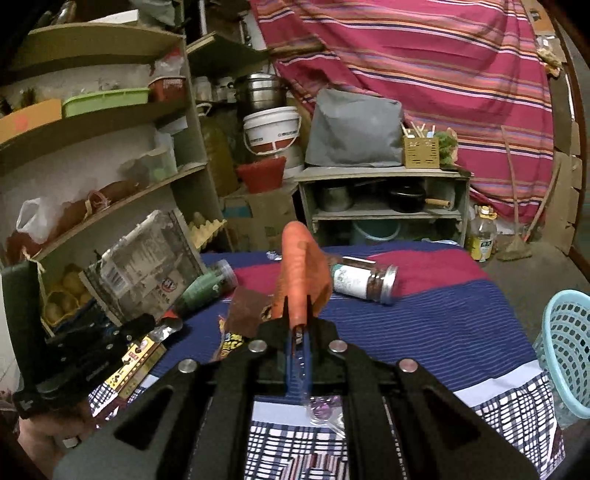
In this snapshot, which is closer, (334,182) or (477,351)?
(477,351)

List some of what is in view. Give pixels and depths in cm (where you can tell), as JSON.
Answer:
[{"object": "low cabinet", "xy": [384, 199]}, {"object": "orange wrapper", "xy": [300, 265], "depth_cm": 12.3}, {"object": "light blue basket", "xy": [564, 347]}]

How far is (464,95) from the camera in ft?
2.595

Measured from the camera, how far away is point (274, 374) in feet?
0.229

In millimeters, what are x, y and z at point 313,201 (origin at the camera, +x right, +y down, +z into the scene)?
(84, -195, 1058)

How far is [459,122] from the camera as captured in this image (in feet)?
2.914

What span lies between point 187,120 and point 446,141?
1167mm

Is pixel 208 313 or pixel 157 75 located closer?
pixel 208 313

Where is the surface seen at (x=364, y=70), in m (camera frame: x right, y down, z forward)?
(0.366, -0.927, 0.923)

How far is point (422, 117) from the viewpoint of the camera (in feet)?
3.116

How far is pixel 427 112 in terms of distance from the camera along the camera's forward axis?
92.5cm

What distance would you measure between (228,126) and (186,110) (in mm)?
357

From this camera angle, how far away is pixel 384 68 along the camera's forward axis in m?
0.872

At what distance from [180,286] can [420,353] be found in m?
0.286

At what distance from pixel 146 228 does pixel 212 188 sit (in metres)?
0.807

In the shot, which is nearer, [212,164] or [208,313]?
[208,313]

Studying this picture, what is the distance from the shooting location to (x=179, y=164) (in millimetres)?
893

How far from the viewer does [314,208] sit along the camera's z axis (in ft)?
3.512
